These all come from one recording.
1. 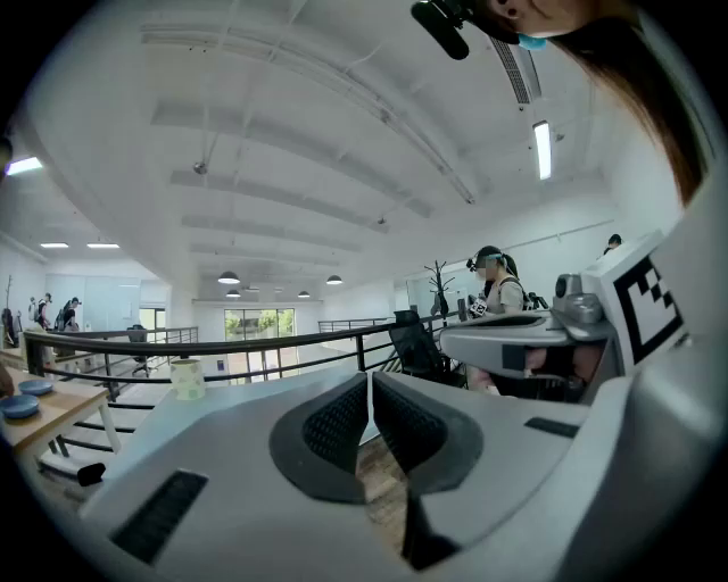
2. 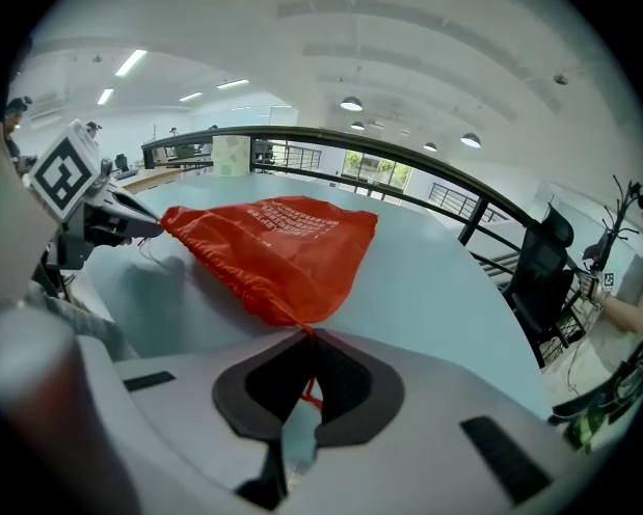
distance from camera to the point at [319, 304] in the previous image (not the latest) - 6.79 m
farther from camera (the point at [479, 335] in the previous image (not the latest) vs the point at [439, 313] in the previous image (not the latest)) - the point at [439, 313] in the previous image (not the latest)
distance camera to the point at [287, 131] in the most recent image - 0.66 m
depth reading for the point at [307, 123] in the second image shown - 4.33 m
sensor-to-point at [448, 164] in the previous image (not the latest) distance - 2.35 m
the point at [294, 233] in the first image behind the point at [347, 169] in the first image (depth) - 1.97 m
